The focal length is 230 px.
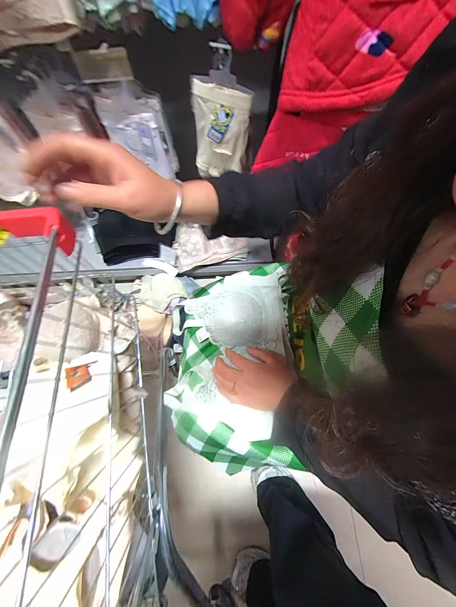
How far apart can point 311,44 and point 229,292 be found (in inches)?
14.54

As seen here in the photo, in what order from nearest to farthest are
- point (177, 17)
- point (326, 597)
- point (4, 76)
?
1. point (326, 597)
2. point (177, 17)
3. point (4, 76)

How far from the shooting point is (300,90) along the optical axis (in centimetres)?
33.4

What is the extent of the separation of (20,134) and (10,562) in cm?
87.9

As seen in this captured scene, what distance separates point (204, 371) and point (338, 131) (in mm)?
460

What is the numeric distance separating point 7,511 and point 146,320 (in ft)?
2.04

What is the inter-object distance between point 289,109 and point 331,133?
7.8 cm

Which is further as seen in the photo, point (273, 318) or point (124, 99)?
point (124, 99)

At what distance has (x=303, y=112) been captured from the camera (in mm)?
359

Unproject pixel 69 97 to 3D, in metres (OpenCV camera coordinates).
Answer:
(-0.395, -0.515, 0.573)

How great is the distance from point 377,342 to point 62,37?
675mm

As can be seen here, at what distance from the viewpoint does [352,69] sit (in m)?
0.30

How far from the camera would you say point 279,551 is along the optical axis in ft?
1.52

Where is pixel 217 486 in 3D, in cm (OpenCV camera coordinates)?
(-3.3, 60.2, 75.3)

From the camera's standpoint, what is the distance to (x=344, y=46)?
286 mm

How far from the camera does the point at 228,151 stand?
608 mm

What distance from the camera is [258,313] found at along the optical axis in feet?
1.41

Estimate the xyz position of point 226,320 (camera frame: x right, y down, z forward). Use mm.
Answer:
(-2, 32, 422)

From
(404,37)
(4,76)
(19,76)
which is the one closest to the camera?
(404,37)

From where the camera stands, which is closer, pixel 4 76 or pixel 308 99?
pixel 308 99

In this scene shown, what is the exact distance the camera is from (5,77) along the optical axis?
1.783 ft

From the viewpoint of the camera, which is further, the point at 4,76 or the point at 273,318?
the point at 4,76

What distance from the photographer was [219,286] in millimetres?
492
